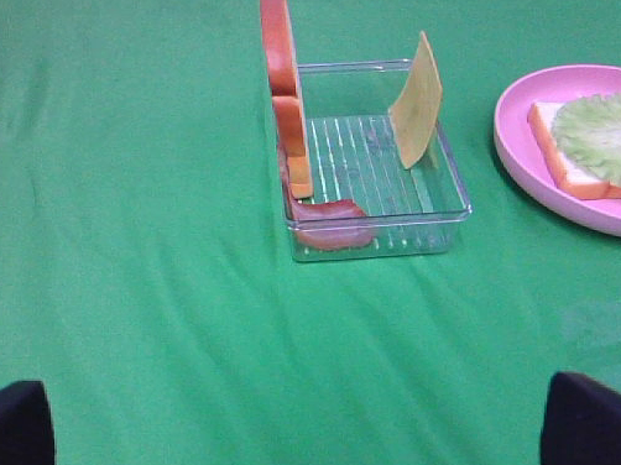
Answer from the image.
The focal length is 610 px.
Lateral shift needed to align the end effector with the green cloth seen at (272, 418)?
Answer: 1.2 centimetres to the left.
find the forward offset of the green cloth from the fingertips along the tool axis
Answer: 21.8 centimetres.
